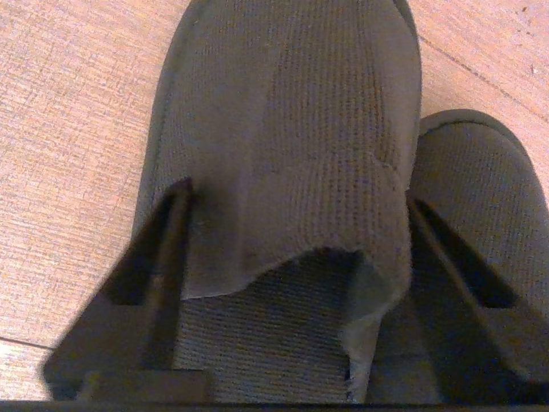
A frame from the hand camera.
Would the spot at pixel <454, 164> be farther from the viewpoint than the spot at pixel <213, 86>?
Yes
Who is nearer to the camera, the spot at pixel <432, 141> or the spot at pixel <136, 190>? Reply in plain English.
The nearer one is the spot at pixel <136, 190>.
In the actual world, the spot at pixel <432, 141> is how far from the spot at pixel <463, 134> in cm? Reply in plain English.
My estimate is 1.6 cm.
What is the distance between the spot at pixel <136, 190> and the spot at pixel <484, 128>, measured point to point in cm? Reply in plain English.
They're about 16.8 cm apart.
Compute the depth of the spot at pixel <519, 199> in camera coordinates. (Unit: cm) Reply in plain English.
It's roughly 16.0 cm from the lens.
